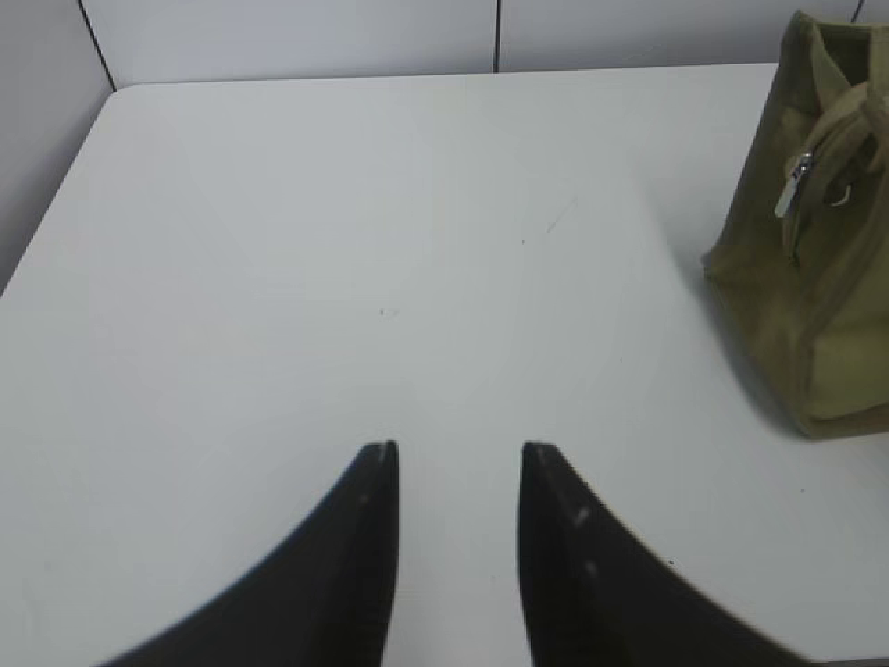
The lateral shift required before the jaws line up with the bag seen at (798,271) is 20.0 centimetres to the right.
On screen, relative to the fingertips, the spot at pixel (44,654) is lower.
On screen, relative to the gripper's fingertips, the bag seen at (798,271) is higher.
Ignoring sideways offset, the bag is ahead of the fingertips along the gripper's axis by 28.0 centimetres.
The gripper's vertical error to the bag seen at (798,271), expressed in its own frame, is 4.9 centimetres down.
